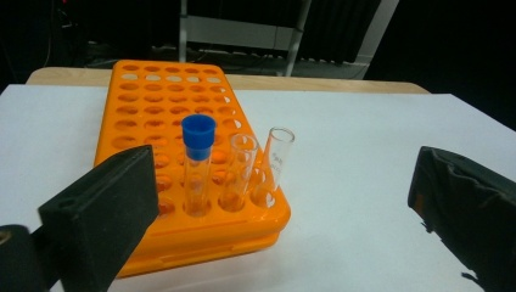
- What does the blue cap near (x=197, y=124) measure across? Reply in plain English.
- About 0.014 metres across.
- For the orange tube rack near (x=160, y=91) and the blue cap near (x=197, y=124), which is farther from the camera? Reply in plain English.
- It's the orange tube rack.
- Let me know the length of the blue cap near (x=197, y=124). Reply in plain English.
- 0.023 metres, roughly.
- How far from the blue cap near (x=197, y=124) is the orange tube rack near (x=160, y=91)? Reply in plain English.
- Somewhere around 0.161 metres.
